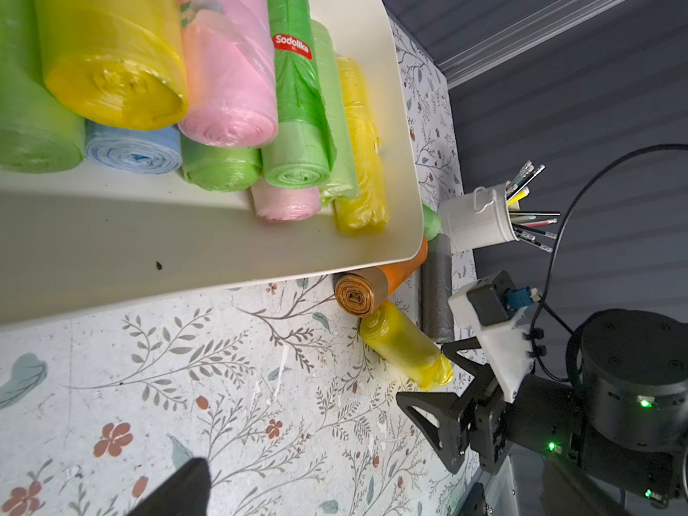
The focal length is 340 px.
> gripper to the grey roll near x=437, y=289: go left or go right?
right
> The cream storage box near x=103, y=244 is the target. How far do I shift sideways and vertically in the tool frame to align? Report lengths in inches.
left by 5.7 and up by 0.9
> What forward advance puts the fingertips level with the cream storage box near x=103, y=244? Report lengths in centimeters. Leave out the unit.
10.8
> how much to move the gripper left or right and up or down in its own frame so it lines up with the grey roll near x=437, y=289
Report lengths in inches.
right by 3.5 and down by 5.1
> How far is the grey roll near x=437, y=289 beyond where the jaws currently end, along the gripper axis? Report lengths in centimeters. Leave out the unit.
34.9
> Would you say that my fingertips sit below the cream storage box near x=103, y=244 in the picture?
yes
